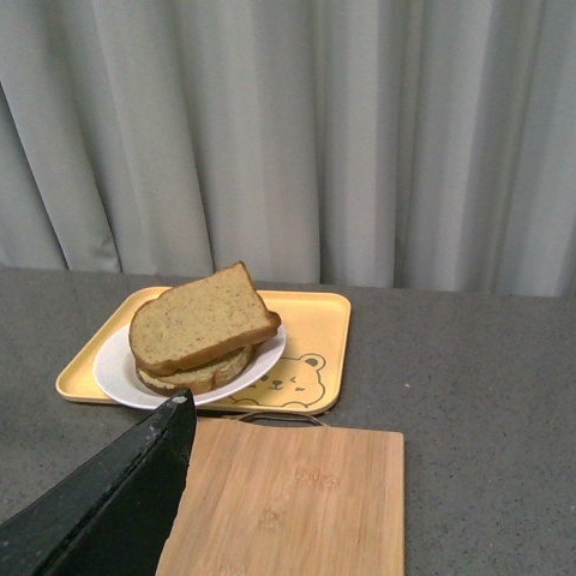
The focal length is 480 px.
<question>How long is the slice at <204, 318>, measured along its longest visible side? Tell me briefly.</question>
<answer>Around 13.8 centimeters, longest side.</answer>
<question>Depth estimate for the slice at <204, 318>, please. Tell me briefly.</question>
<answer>About 49.2 centimeters from the camera.</answer>
